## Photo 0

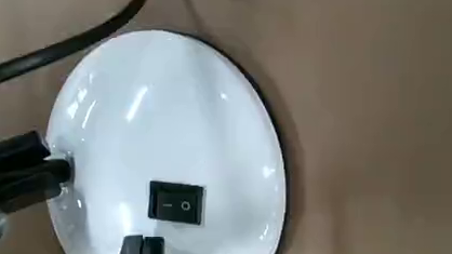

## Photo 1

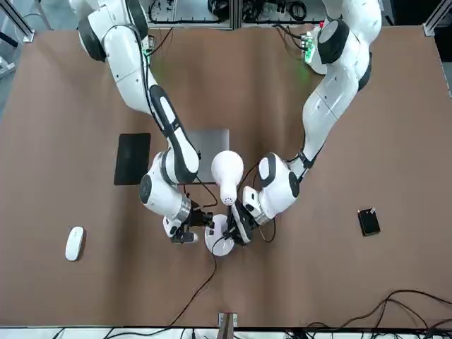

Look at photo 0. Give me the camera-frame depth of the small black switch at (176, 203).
18.3 centimeters from the camera.
